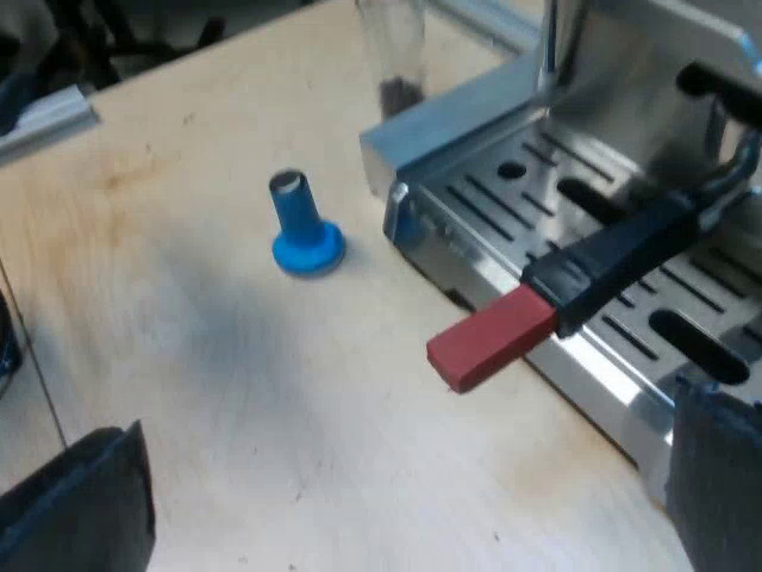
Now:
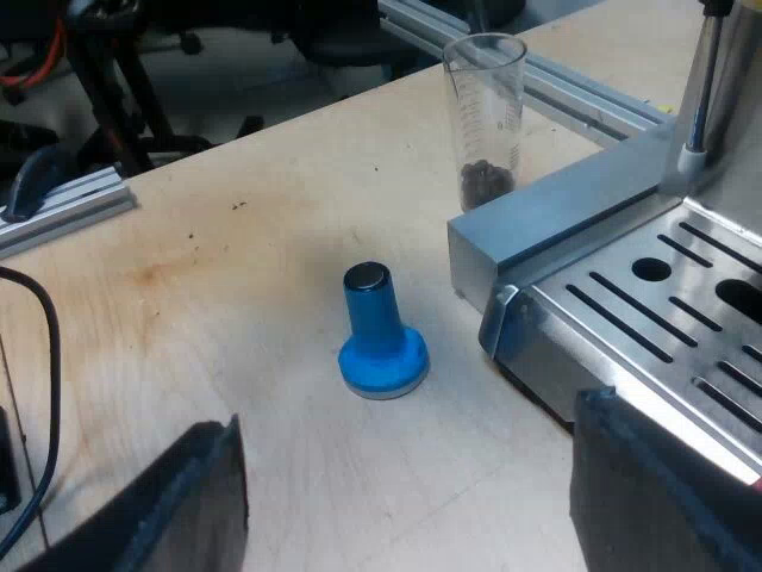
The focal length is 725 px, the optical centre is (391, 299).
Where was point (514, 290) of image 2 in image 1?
[405, 190]
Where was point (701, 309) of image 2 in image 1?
[543, 200]
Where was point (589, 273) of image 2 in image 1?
[465, 175]
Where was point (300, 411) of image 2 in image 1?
[242, 290]
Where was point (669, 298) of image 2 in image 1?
[521, 193]
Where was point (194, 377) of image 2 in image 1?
[156, 265]
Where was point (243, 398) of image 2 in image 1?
[195, 281]
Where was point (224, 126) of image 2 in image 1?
[187, 30]
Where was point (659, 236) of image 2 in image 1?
[523, 144]
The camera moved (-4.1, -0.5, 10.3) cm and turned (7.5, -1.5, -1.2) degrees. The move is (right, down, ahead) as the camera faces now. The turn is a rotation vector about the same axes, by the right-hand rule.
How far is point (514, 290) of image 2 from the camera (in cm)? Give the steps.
Same point in image 1: (405, 190)
Lens distortion: small
Without the rotation = (405, 190) rotated by (-7.5, 1.5, 1.2) degrees = (425, 286)
Shift in x = 425 - 514 = -89 px
Pixels from centre = 425 - 391 = 34 px
Depth = (focal length * move right - pixels from centre * move ahead) / shift = (725 * (-4.1) - 34 * 10.3) / (-89) = (-2972.5 - 350.2) / (-89) = -3322.7 / (-89) = 37.3 cm
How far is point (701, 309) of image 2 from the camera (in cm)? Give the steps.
Same point in image 1: (543, 200)
Lens distortion: small
Without the rotation = (543, 200) rotated by (-7.5, 1.5, 1.2) degrees = (563, 299)
Shift in x = 563 - 701 = -138 px
Pixels from centre = 563 - 391 = 172 px
Depth = (focal length * move right - pixels from centre * move ahead) / shift = (725 * (-4.1) - 172 * 10.3) / (-138) = (-2972.5 - 1771.6) / (-138) = -4744.1 / (-138) = 34.4 cm
